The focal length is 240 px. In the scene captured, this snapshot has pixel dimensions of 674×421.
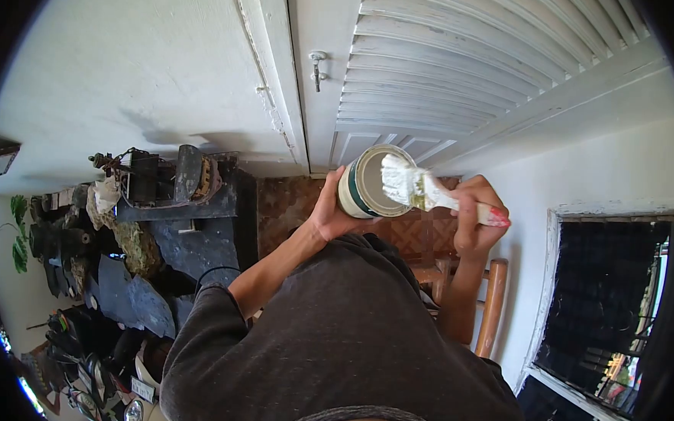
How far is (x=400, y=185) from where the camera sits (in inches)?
12.41

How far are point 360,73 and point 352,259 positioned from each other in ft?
1.124

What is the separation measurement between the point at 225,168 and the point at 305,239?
578 millimetres

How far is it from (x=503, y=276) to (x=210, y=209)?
129.4cm

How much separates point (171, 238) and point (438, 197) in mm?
1100

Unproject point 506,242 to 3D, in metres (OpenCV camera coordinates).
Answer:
(0.952, 0.175, 1.057)

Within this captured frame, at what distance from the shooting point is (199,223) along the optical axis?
0.884 metres

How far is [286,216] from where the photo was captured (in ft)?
4.541

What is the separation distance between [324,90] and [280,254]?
1.122 ft

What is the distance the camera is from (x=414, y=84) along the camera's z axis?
41.9 centimetres

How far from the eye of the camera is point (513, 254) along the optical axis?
1006mm

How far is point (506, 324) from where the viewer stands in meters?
0.977

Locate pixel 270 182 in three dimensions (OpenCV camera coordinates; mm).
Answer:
(-413, -172, 1423)

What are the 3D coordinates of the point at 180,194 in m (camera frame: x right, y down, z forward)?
(-0.456, -0.048, 0.571)

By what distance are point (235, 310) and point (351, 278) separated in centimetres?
18.6

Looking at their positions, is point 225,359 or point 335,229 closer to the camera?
point 225,359

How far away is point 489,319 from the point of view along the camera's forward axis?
2.818ft

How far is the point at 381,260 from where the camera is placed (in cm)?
42.2

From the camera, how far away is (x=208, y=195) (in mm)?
669
